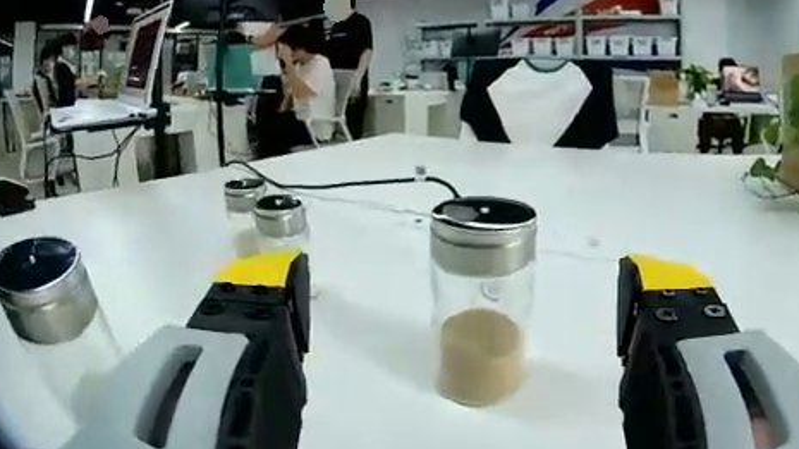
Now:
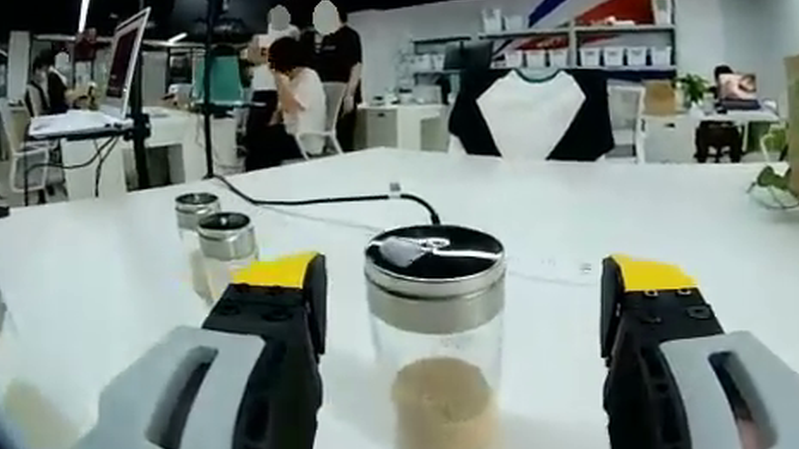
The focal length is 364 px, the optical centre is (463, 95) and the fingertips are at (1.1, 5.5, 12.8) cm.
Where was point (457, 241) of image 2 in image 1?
[497, 210]
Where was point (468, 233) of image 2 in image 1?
[505, 203]
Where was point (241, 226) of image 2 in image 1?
[294, 206]
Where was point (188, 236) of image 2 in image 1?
[237, 218]
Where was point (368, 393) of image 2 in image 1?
[415, 343]
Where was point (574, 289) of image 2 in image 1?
[583, 263]
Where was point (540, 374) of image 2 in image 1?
[556, 331]
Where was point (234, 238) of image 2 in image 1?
[289, 216]
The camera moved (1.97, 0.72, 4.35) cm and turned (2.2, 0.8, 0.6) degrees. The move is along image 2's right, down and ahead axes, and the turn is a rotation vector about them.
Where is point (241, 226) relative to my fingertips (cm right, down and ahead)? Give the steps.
Same point in image 1: (294, 206)
Lens distortion: too large to triangulate
Depth ≈ 20.6 cm
Right of the camera ≈ -15.4 cm
Down from the camera ≈ 9.0 cm
Offset = (right, down, depth) - fingertips = (-15.4, 9.0, 20.6) - (1.1, 5.5, 12.8) = (-16.5, 3.5, 7.8) cm
If I closed now, would that point be between the fingertips? no
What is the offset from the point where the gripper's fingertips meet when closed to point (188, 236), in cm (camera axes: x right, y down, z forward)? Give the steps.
Same point in image 1: (237, 218)
Lens distortion: too large to triangulate
Depth ≈ 22.2 cm
Right of the camera ≈ -23.0 cm
Down from the camera ≈ 11.7 cm
Offset = (right, down, depth) - fingertips = (-23.0, 11.7, 22.2) - (1.1, 5.5, 12.8) = (-24.1, 6.2, 9.4) cm
If I closed now, would that point be between the fingertips? no
